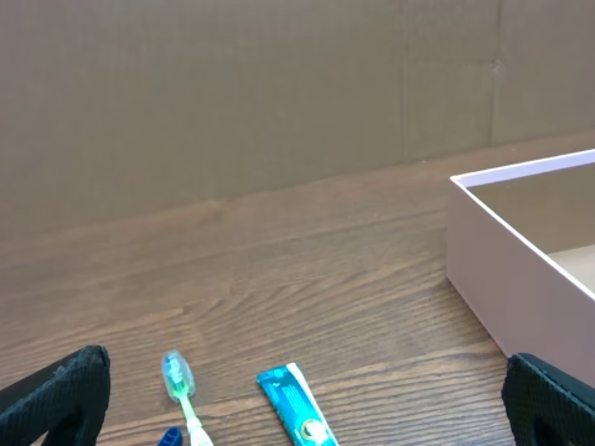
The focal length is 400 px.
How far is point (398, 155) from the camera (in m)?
0.626
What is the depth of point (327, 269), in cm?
41.8
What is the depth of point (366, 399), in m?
0.279
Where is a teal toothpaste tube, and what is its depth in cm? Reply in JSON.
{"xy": [282, 382], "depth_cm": 29.0}
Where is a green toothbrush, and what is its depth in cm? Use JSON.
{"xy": [177, 376], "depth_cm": 29.7}
